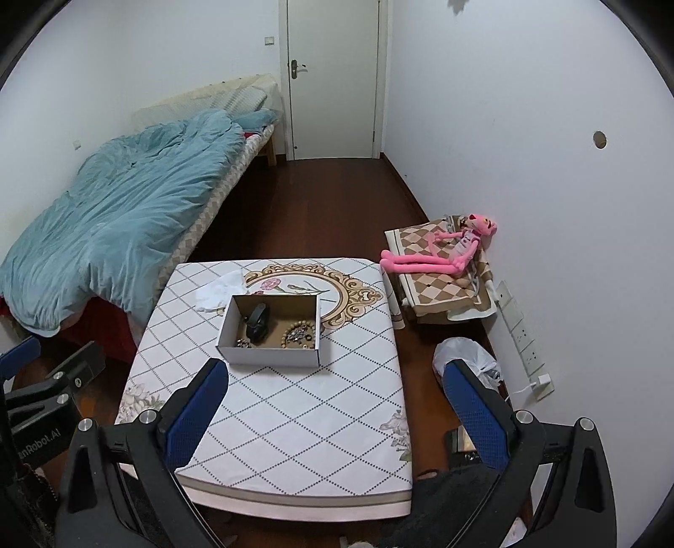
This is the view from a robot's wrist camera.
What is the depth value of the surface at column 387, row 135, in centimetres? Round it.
205 cm
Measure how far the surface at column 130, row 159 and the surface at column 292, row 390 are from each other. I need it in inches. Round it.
79 in
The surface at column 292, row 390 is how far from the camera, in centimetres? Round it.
43 cm
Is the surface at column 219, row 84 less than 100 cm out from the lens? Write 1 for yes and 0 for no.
0
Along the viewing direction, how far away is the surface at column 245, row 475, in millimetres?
316 mm
